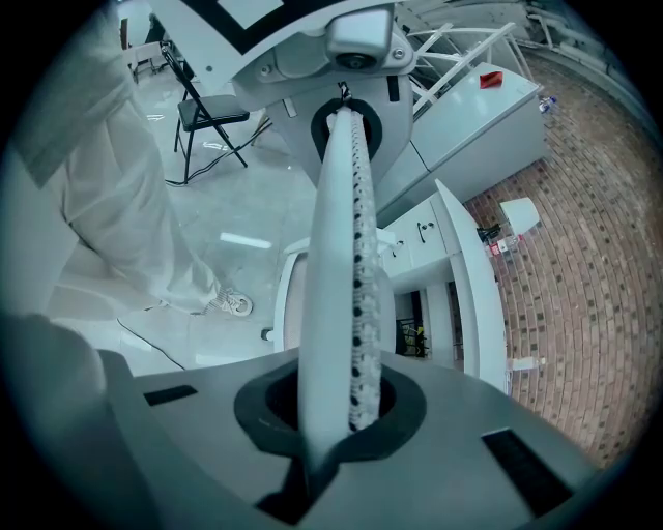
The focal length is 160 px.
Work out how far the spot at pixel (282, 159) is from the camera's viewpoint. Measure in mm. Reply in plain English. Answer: Estimated at 1125 millimetres.
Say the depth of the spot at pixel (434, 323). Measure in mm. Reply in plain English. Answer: I'd estimate 902 millimetres.
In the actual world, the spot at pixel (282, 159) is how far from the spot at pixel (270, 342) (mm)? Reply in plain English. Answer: ~1351 millimetres
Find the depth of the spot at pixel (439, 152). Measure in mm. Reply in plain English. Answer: 698 millimetres or so.
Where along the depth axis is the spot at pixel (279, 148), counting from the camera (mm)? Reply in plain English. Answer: Close to 1151 millimetres.
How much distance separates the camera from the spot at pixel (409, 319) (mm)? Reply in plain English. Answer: About 1224 millimetres.
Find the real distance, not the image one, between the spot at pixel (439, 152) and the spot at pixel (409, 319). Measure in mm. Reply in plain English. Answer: Around 1250 millimetres.
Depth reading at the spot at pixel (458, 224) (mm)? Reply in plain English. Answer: Its depth is about 531 millimetres.
